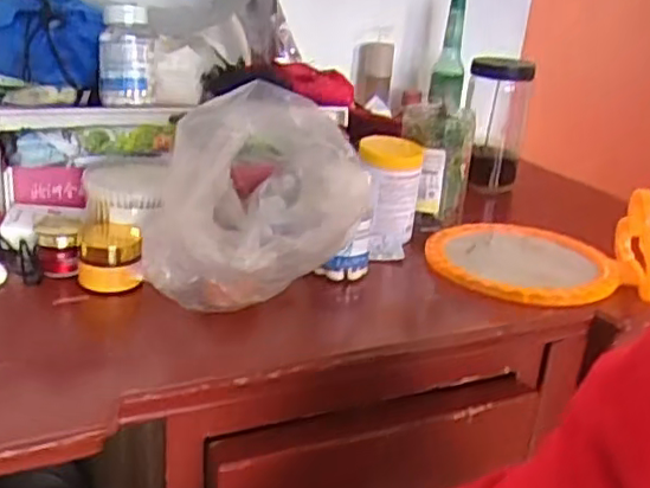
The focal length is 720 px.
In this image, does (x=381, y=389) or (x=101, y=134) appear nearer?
(x=381, y=389)

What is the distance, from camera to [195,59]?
75.6cm

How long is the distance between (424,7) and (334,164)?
1.838 ft

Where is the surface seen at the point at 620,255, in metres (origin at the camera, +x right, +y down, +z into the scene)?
(0.299, 0.011, 0.736)

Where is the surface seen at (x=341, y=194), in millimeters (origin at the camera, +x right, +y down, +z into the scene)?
(14, -42, 616)

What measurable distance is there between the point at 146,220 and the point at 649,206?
1.528 ft

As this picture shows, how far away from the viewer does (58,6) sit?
68.0 centimetres

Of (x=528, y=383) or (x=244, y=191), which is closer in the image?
(x=528, y=383)

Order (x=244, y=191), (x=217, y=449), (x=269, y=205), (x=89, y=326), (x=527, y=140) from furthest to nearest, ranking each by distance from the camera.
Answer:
(x=527, y=140) > (x=244, y=191) > (x=269, y=205) > (x=89, y=326) > (x=217, y=449)

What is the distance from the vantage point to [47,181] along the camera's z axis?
683mm

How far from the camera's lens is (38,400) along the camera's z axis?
0.681 m

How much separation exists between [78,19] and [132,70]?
69mm

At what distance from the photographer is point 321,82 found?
80.4 centimetres

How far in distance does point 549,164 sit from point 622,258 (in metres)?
0.333

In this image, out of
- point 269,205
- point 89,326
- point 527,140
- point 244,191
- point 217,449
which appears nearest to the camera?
point 217,449

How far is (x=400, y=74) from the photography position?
105.9 centimetres

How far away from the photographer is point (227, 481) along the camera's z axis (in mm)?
519

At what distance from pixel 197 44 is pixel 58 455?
0.489m

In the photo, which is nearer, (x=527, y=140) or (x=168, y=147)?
(x=168, y=147)

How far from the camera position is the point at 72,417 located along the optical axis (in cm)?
68.8

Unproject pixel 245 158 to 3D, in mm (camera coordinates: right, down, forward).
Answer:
(-82, -88, 737)

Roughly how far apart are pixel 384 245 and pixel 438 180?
9.7 centimetres

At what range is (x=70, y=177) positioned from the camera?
0.689 meters
